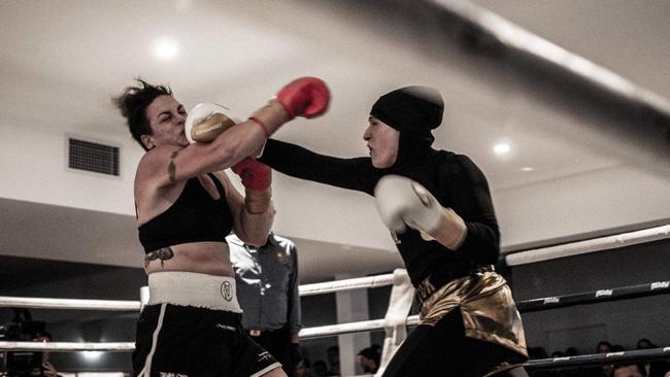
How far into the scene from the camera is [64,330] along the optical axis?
10.7 metres

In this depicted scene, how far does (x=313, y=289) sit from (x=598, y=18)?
228cm

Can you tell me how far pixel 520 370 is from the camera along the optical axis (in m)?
1.58

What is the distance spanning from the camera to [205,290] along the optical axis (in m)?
1.90

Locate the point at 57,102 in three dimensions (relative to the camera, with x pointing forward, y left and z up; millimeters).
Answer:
(5000, 1597, 495)

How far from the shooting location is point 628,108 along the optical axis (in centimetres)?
34

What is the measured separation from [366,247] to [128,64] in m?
3.50

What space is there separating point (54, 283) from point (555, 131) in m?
10.4

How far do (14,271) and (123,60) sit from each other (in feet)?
18.2

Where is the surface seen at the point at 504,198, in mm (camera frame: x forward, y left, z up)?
(6695, -1306, -75)

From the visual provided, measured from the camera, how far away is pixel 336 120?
212 inches

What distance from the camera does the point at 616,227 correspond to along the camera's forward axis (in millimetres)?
6863

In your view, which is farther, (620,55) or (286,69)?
(286,69)

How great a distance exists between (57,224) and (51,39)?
7.02 feet

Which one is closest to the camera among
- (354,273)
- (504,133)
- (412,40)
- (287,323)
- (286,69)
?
(412,40)

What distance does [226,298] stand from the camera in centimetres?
194

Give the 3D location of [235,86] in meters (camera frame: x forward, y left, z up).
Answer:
(4.96, 0.57, 0.59)

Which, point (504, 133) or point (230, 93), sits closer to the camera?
point (504, 133)

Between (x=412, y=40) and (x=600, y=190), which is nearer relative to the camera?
(x=412, y=40)

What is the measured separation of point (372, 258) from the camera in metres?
8.12

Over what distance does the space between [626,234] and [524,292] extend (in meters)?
6.39

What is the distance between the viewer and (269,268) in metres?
3.67

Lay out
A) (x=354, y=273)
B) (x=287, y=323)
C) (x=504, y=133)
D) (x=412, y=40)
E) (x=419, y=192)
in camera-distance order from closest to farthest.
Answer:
(x=412, y=40) → (x=504, y=133) → (x=419, y=192) → (x=287, y=323) → (x=354, y=273)
